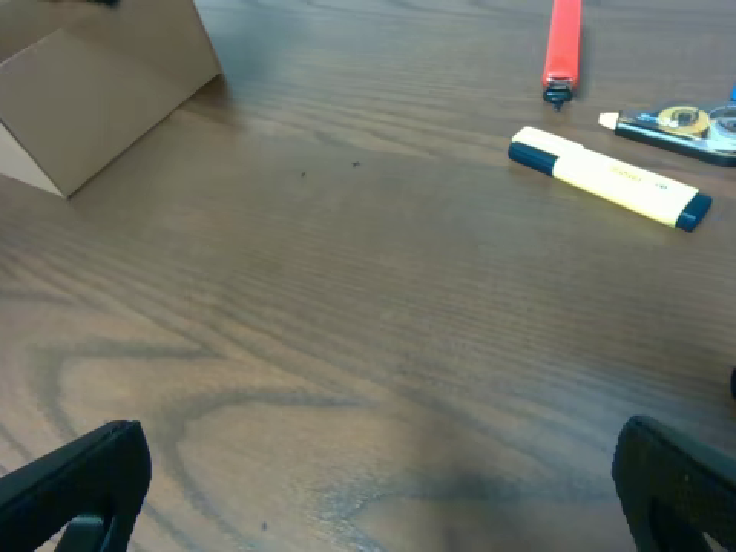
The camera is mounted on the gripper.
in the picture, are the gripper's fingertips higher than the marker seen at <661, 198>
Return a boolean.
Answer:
False
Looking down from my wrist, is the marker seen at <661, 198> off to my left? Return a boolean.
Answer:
False
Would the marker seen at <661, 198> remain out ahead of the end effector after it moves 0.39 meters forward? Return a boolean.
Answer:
False
